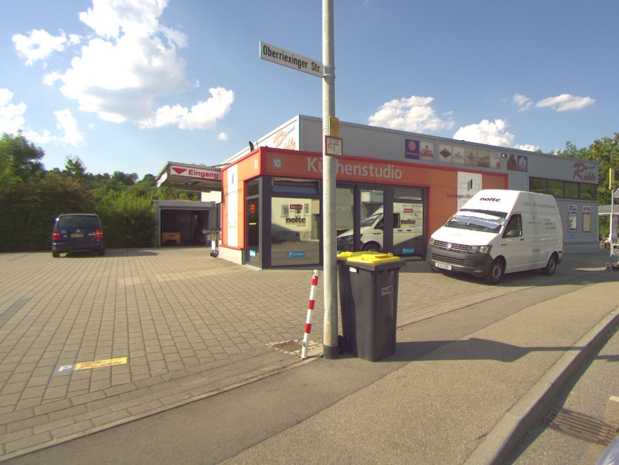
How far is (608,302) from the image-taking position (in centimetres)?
726

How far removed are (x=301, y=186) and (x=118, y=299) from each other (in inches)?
226

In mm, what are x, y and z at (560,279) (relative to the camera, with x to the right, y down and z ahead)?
(6697, 1206, 10090)

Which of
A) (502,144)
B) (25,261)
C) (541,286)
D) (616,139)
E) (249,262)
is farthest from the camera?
(616,139)

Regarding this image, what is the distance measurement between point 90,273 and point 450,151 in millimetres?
12894

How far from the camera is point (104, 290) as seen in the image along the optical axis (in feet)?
24.7

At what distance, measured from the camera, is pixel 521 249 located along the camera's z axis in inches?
399

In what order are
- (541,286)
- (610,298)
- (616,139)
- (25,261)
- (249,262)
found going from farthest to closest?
(616,139) > (25,261) > (249,262) > (541,286) > (610,298)

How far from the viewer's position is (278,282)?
852 cm

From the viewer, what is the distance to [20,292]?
751 centimetres

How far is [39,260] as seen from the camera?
1409 cm

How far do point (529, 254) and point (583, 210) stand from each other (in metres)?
12.0

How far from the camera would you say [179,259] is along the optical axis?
1348 cm

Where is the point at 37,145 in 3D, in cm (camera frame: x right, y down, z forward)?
(-1776, -547, 2637)

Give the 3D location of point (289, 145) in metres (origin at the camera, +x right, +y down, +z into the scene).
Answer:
(-0.65, -2.83, 13.16)

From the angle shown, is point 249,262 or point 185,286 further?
point 249,262

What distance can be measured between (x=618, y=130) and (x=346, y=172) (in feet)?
162

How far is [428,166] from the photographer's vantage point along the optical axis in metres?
12.9

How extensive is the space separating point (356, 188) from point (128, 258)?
28.4 ft

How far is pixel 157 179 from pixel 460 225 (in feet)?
46.0

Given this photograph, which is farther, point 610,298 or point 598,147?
point 598,147

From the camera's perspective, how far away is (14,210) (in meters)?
18.3

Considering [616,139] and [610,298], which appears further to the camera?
[616,139]
